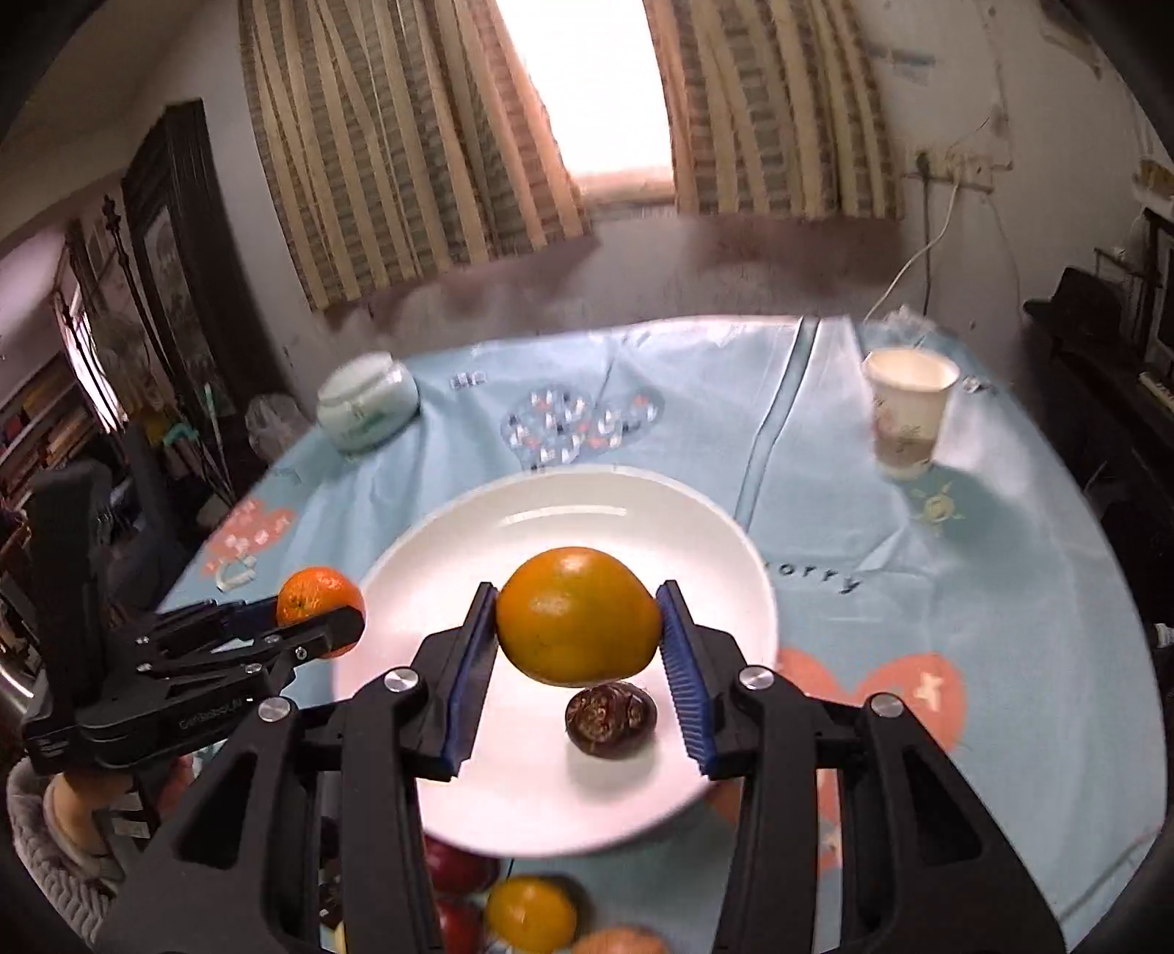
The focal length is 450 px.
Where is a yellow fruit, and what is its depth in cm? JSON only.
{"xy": [577, 617], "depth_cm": 9.8}
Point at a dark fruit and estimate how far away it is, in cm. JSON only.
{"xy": [613, 717], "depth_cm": 18.6}
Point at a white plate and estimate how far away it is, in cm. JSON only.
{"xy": [527, 796], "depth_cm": 18.1}
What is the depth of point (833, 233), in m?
0.76
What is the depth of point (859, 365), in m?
0.39
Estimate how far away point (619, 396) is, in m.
0.45
